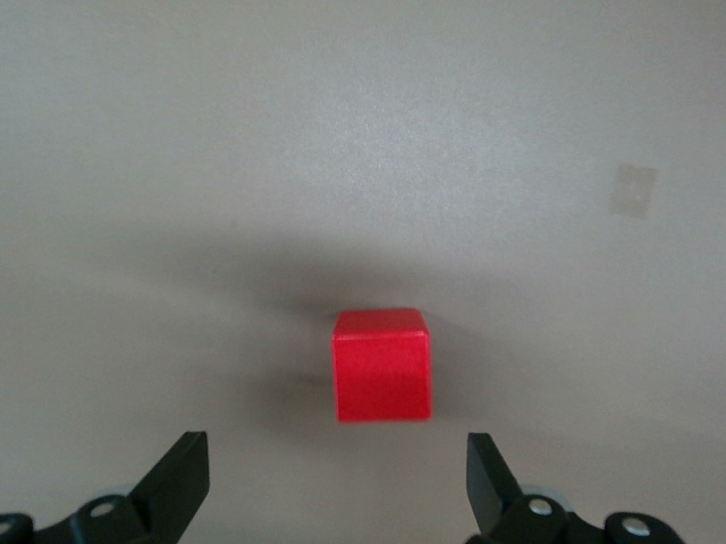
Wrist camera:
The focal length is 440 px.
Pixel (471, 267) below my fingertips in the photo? no
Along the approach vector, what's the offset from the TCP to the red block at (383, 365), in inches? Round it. 2 in
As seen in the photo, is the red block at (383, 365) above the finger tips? yes
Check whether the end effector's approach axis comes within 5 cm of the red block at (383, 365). yes
